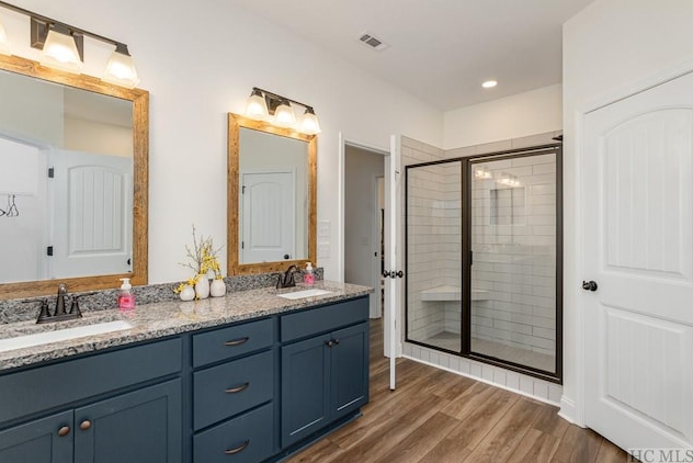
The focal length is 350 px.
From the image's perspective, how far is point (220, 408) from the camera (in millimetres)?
1675

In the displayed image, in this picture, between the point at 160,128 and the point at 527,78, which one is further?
the point at 527,78

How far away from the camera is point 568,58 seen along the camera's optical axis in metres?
2.46

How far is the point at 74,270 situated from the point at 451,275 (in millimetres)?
3203

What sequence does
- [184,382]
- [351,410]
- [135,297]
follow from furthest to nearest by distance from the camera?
[351,410] > [135,297] > [184,382]

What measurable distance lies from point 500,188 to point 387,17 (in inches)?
77.4

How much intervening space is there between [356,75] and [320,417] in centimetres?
277

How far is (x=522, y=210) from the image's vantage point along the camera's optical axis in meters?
3.41

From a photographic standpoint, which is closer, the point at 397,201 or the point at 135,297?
the point at 135,297

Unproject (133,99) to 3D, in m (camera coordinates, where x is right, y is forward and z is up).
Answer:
(-1.15, 1.90, 0.72)

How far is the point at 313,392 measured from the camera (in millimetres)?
2075

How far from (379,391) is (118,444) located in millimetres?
1936

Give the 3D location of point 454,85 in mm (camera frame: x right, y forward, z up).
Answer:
(1093, 3523, 1480)

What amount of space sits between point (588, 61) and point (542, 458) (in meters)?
2.49

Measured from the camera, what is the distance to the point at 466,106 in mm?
4124

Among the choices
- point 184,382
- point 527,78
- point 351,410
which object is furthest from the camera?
point 527,78

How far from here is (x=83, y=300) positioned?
5.70ft

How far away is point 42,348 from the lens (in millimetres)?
1230

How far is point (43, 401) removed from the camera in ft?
3.99

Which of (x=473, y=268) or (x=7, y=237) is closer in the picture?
(x=7, y=237)

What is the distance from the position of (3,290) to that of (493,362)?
3.32 m

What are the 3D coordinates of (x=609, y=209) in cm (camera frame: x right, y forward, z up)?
(163, 216, 14)

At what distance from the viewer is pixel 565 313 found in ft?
8.19
